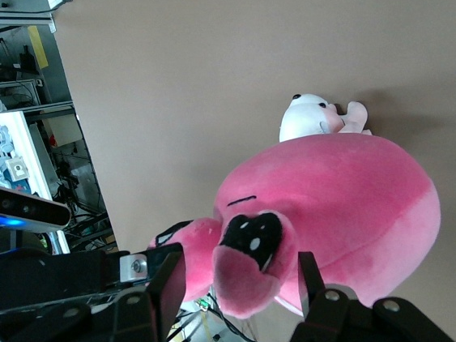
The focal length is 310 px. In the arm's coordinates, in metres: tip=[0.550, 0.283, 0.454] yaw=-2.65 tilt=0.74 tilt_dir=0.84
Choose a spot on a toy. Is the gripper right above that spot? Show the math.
Toy: at (339, 198)
Going straight down, the gripper lands at: (240, 265)
Error right in the image ≈ 0.016 m
Error up in the image ≈ 0.011 m
Image right, in the arm's axes = (cos(yaw), sin(yaw)) = (cos(-2.65), sin(-2.65)) = (-0.882, -0.472)
Image up, in the arm's axes = (-sin(yaw), cos(yaw)) = (0.472, -0.882)
Move = error right * image right + error up * image up = 0.016 * (-0.882, -0.472) + 0.011 * (0.472, -0.882) = (-0.009, -0.017) m
Target = tip + move = (0.550, 0.283) + (-0.009, -0.017) = (0.541, 0.266) m
Distance to move = sqrt((-0.009)^2 + (-0.017)^2) = 0.019 m
Lined up (within 0.02 m)? 0.019 < 0.02, so yes
